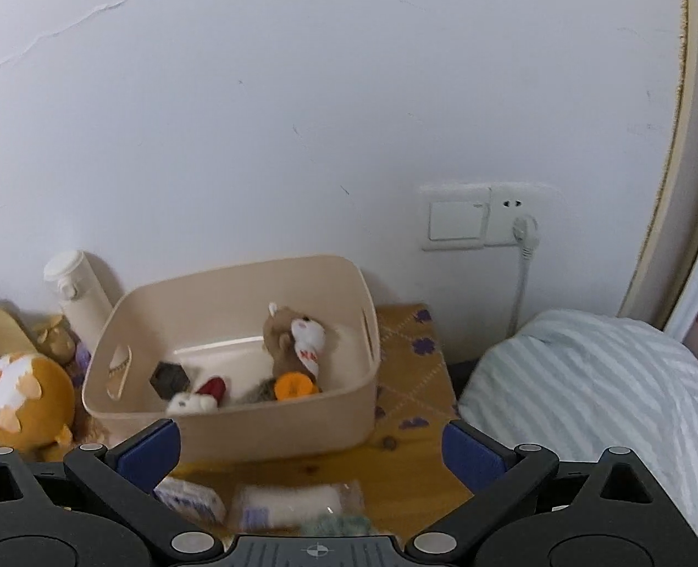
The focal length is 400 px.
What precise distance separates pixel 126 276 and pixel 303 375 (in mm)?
273

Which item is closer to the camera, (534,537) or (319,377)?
(534,537)

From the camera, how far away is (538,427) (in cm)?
37.4

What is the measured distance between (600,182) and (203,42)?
0.486 m

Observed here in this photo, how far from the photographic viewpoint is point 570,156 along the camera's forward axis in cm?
41.6

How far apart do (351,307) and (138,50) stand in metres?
0.366

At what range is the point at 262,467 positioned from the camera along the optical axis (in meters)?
0.351

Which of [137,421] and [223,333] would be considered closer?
[137,421]

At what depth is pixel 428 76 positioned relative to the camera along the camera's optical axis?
1.192 ft

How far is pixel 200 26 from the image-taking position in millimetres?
322

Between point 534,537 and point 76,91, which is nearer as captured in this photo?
point 534,537

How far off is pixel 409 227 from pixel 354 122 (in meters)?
0.138

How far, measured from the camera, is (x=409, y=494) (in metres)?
0.342

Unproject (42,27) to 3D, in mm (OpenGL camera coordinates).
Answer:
(-323, 298, -279)

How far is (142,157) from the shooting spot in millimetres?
394

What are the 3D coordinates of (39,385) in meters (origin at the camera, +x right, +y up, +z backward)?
(-0.350, -0.110, -0.349)

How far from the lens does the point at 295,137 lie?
0.398 meters
